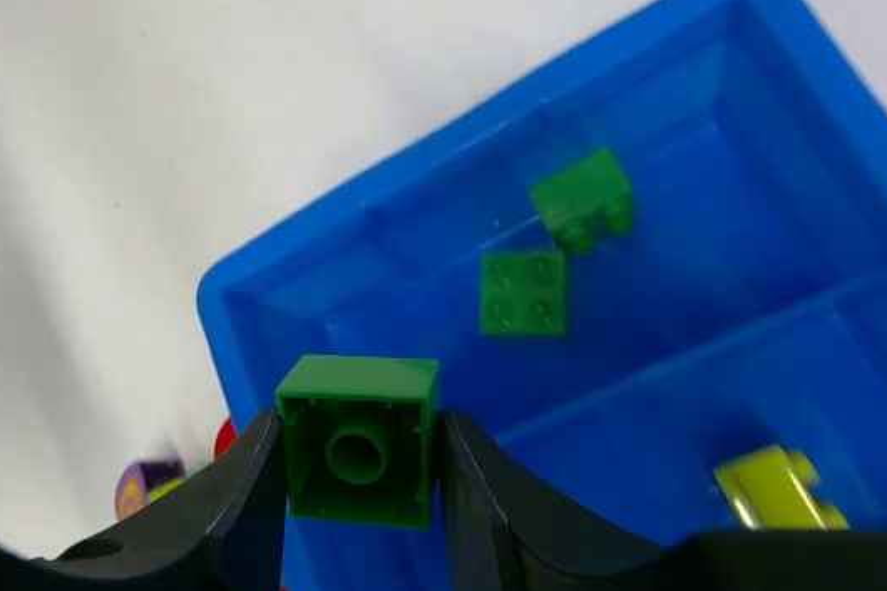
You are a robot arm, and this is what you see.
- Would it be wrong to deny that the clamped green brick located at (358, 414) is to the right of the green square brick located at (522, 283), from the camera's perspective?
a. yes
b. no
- b
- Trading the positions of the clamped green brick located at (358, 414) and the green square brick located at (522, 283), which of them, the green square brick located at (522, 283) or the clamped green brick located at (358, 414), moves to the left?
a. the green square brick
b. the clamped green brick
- a
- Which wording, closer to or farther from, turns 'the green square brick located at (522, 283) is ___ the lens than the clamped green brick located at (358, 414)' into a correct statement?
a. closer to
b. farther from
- b
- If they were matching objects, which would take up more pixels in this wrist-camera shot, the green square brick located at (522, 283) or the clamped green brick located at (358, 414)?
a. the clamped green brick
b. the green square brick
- a
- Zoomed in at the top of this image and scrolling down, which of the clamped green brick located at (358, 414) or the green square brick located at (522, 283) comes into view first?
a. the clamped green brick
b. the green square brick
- b
